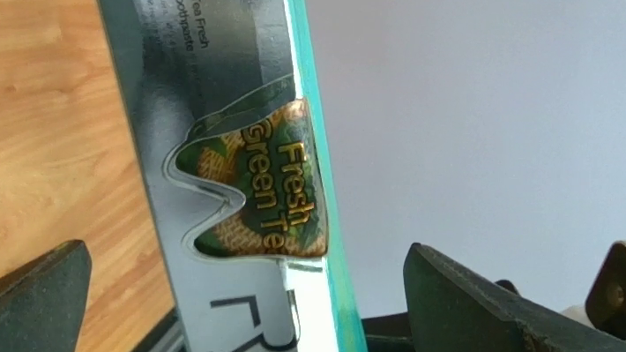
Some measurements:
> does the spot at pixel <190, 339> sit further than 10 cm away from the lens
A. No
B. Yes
B
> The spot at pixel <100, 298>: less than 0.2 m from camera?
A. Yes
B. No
B
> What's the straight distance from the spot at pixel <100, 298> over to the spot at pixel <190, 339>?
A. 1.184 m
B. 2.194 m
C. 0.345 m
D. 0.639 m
C
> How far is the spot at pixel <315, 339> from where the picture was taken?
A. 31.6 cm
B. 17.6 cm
B
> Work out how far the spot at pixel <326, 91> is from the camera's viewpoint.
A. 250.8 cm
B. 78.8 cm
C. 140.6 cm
B
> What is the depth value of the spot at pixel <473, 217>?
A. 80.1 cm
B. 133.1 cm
A
